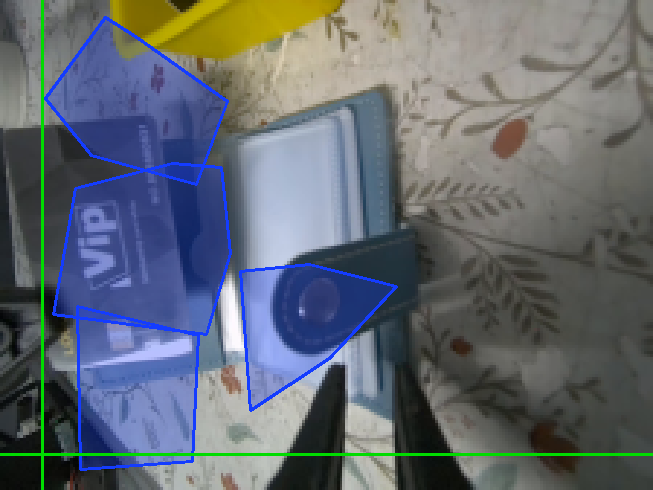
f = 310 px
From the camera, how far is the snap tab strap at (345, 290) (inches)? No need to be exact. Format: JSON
{"estimate_in": 3}
